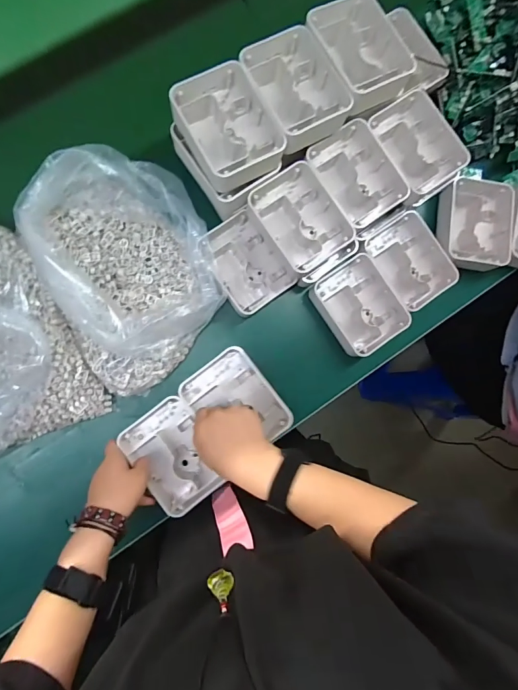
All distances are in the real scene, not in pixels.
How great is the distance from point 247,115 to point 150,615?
0.524 m

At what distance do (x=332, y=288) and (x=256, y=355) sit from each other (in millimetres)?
154

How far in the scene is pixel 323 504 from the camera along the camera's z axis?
1.226 feet

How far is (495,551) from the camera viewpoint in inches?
10.57

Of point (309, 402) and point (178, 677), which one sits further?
point (309, 402)

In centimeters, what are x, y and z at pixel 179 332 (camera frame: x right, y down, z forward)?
(-10.5, -1.6, 49.1)

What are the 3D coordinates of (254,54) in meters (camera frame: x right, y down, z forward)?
(-0.006, -0.354, 0.457)

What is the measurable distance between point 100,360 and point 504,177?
0.681m

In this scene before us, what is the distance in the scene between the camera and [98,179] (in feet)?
1.607

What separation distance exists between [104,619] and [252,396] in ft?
0.949

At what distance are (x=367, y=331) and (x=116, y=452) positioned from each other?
391 millimetres

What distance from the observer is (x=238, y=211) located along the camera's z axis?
0.522 m

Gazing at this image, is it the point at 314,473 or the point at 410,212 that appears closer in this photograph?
the point at 314,473

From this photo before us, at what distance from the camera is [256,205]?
512 mm

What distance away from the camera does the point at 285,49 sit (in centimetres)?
47.3

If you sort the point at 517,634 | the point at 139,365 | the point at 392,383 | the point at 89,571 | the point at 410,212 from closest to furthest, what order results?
the point at 517,634, the point at 89,571, the point at 139,365, the point at 410,212, the point at 392,383

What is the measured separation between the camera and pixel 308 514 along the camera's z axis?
37.2 cm

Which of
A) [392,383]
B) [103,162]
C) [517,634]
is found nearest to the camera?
[517,634]

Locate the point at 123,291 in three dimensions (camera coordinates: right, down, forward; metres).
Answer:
(-0.189, -0.074, 0.517)

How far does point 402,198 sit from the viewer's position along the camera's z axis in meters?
0.514

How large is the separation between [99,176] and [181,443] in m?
0.368

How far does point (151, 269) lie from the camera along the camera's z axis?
1.757ft
